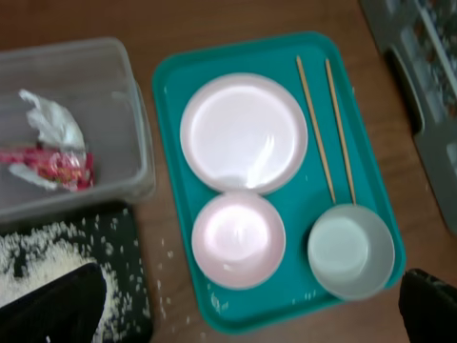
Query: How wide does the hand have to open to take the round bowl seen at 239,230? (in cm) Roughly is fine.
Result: Approximately 12cm.
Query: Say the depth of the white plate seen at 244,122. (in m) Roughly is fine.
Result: Approximately 0.47m.
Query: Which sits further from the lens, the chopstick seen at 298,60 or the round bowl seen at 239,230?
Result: The chopstick.
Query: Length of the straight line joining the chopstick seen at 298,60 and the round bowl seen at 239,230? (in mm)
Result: Approximately 286mm.
